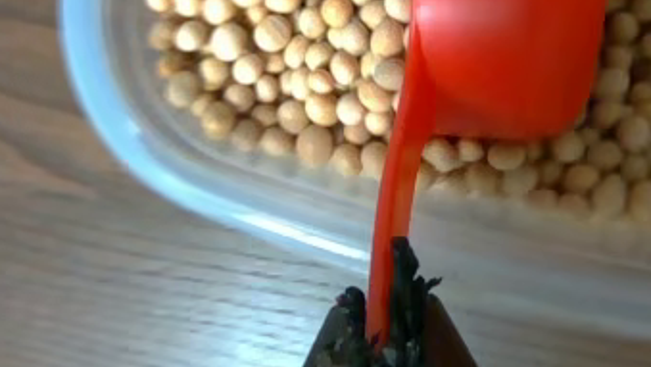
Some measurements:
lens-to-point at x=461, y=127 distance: 11.2 cm
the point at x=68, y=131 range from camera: 20.5 cm
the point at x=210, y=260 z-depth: 19.7 cm
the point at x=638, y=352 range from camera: 16.9 cm
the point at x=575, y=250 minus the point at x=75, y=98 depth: -8.4 cm
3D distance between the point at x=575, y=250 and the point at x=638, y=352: 7.1 cm
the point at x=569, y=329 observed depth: 17.3 cm
